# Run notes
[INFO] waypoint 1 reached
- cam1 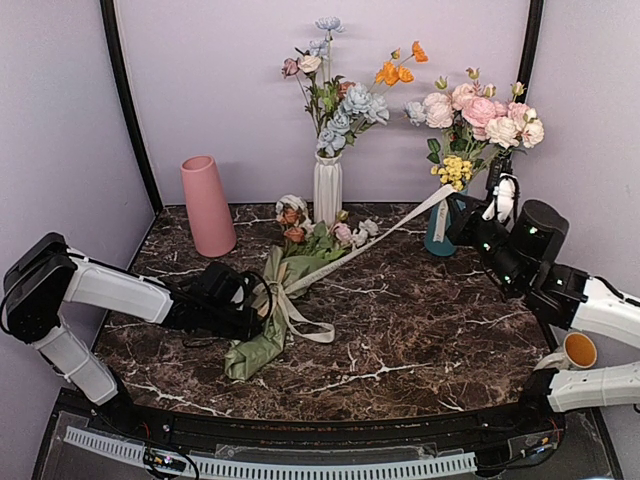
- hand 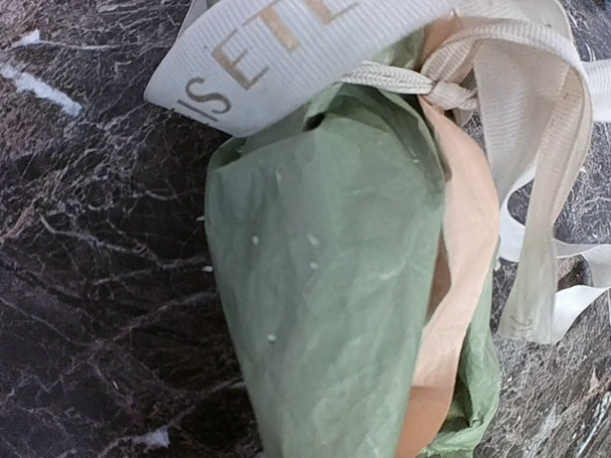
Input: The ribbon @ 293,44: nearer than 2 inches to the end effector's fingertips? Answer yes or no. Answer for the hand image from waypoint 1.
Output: no
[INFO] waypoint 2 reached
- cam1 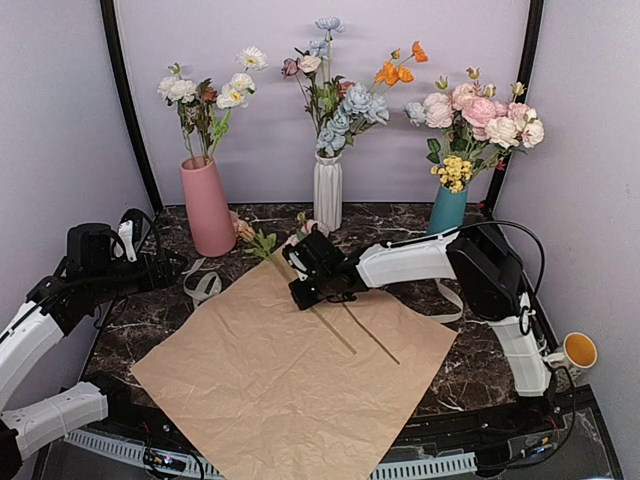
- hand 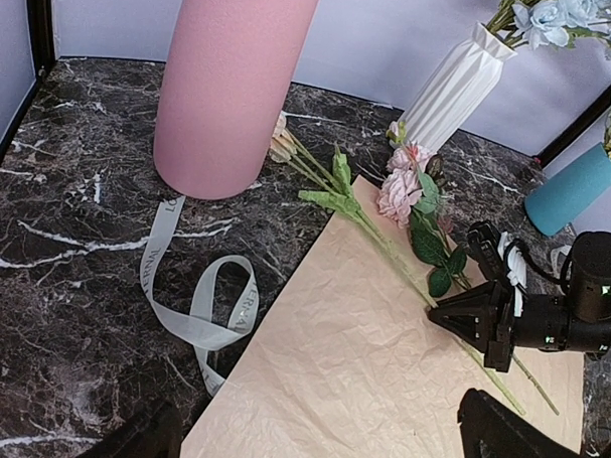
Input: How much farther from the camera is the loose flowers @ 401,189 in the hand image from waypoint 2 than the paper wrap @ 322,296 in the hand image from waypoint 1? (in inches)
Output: 14.1
